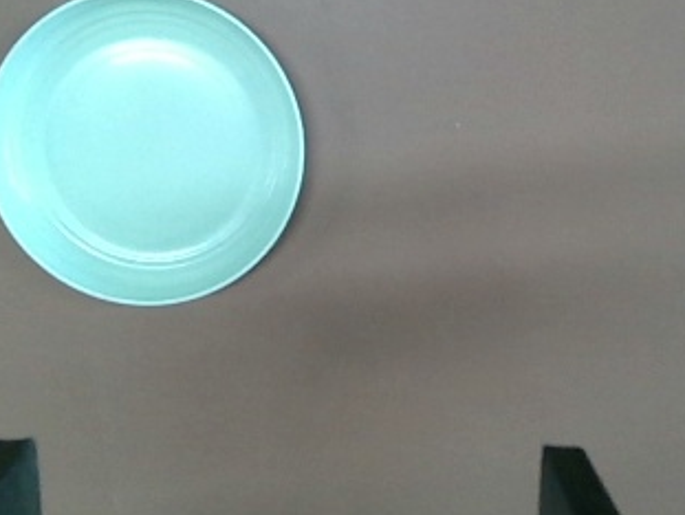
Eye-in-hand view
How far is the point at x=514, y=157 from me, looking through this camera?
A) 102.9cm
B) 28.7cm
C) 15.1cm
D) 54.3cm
D
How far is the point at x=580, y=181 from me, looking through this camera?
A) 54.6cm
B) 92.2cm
A
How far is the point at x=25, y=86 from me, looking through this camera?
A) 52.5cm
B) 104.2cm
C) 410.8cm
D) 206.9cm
A
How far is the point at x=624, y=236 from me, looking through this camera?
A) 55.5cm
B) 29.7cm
A
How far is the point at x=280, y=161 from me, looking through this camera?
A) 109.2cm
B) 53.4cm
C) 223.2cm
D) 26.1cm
B
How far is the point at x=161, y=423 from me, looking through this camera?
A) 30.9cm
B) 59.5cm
B
